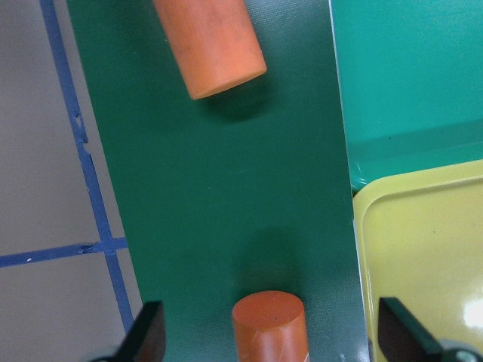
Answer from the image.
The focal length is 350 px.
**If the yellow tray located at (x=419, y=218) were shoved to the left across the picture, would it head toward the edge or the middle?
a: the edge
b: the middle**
b

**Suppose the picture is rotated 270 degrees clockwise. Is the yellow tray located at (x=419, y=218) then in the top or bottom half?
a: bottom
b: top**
b

